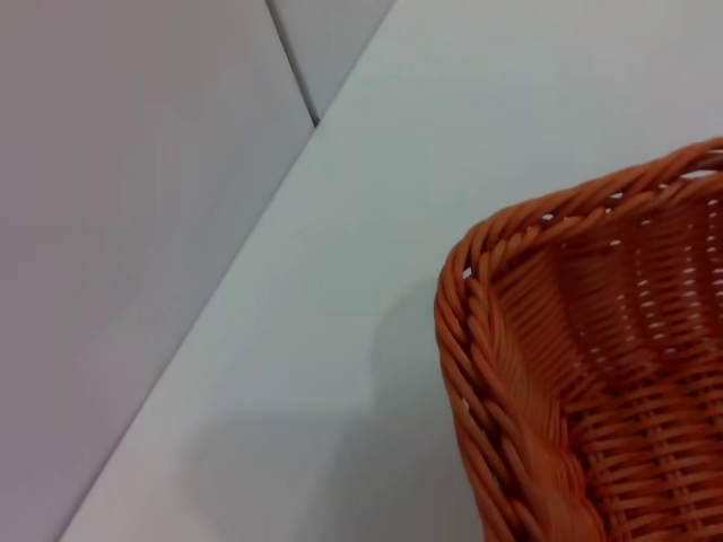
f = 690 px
> If I'm looking through this camera, how far away is the spot at (473,26)? Measure in cm. Just the number.
36.9
> What depth does the camera see the spot at (417,419) at? Measure in cm. Just the number.
28.1
> Could you check which is nearer to the camera, the spot at (572,138) or the spot at (442,510)?
spot at (442,510)
> Distance to the spot at (166,104) exceeds distance to the spot at (31,62) by how much? Measure in cm. Just the number.
5.9
